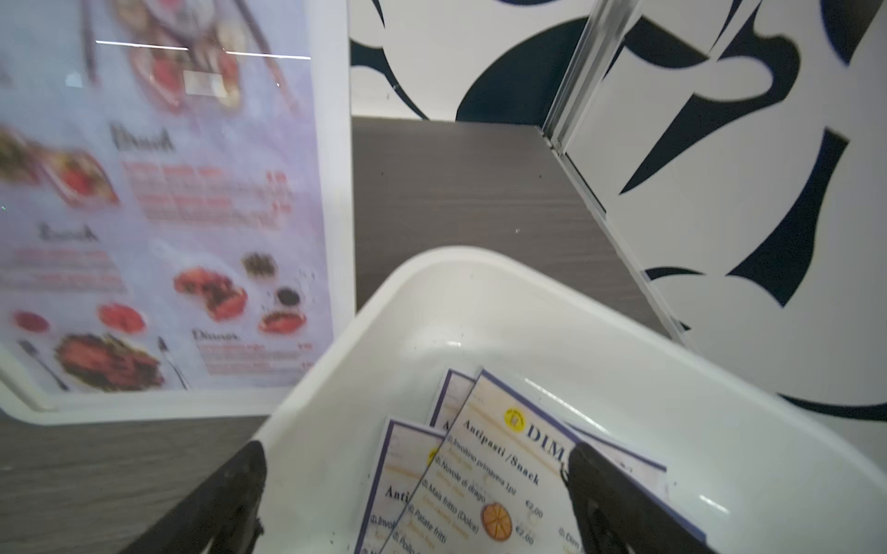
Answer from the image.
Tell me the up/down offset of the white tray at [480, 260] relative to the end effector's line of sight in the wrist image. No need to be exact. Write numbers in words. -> Up two centimetres.
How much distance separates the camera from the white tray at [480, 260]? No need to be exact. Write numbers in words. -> Sixteen centimetres.
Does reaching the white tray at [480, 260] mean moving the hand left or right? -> Right.
